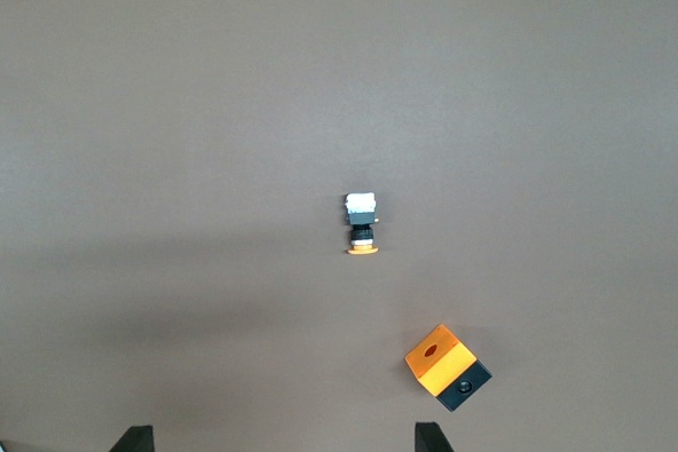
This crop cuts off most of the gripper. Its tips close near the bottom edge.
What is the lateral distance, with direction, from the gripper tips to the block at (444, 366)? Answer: Right by 17.4cm.
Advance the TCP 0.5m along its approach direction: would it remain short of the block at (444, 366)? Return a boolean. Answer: False
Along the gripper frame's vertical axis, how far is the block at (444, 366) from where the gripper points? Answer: Down by 10.1cm.
